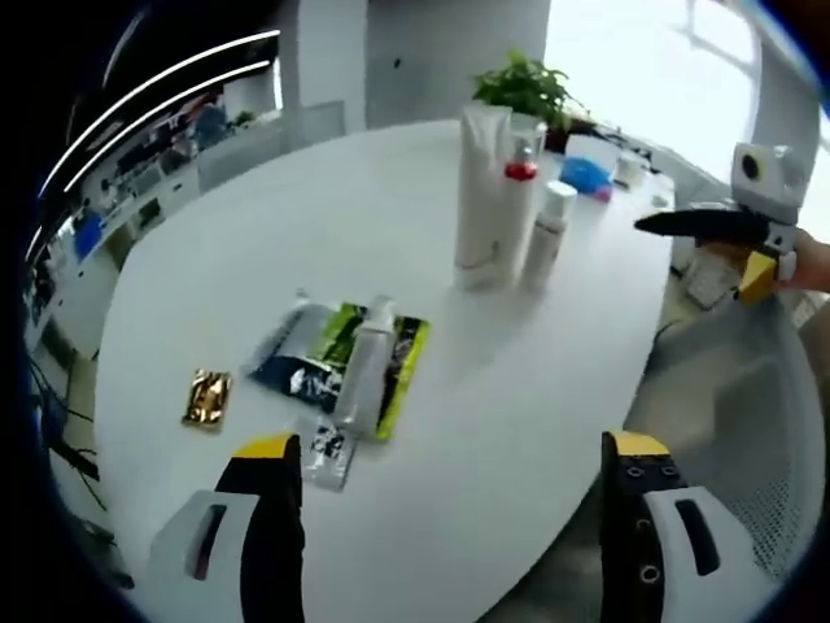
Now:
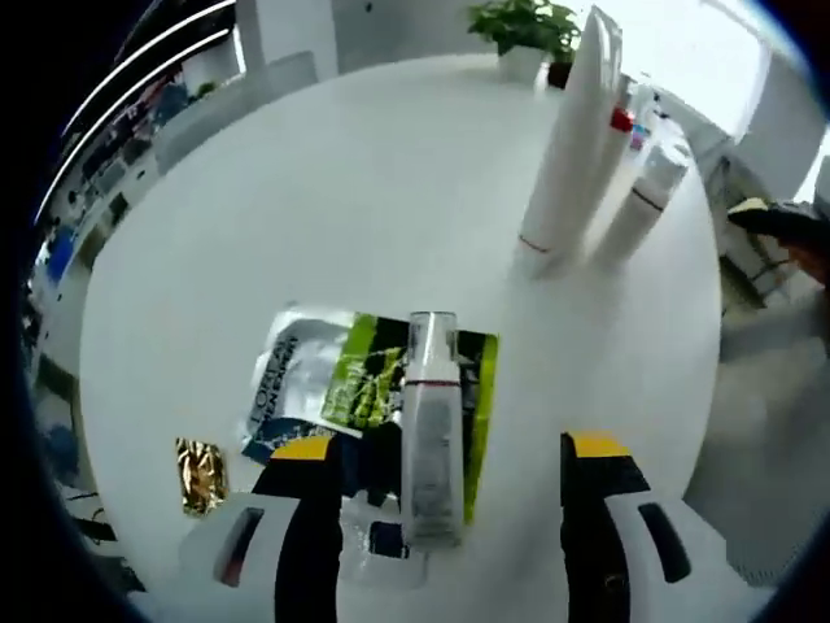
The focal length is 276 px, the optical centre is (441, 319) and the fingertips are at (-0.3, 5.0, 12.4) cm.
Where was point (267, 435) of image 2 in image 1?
[270, 365]
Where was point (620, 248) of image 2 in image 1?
[534, 268]
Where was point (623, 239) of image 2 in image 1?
[534, 260]
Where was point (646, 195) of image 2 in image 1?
[543, 223]
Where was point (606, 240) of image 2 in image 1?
[526, 264]
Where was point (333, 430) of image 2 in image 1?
[312, 364]
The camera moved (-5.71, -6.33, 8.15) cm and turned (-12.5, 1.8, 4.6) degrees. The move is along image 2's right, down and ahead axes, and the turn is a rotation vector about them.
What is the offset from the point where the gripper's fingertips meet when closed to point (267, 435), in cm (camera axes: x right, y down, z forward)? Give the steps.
Match in image 1: (270, 365)
Lens distortion: too large to triangulate
Depth ≈ 13.7 cm
Right of the camera ≈ -11.0 cm
Down from the camera ≈ 7.3 cm
From the fingertips = (right, down, depth) − fingertips = (-11.0, 7.3, 13.7) − (-0.3, 5.0, 12.4) = (-10.7, 2.3, 1.3) cm
Would the fingertips close on that exact spot? no
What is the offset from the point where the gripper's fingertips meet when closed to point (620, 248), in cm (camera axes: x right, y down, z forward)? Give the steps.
Match in image 1: (534, 268)
Lens distortion: too large to triangulate
Depth ≈ 17.6 cm
Right of the camera ≈ 13.9 cm
Down from the camera ≈ -5.5 cm
From the fingertips = (right, down, depth) − fingertips = (13.9, -5.5, 17.6) − (-0.3, 5.0, 12.4) = (14.2, -10.5, 5.2) cm
Would the fingertips close on that exact spot? no
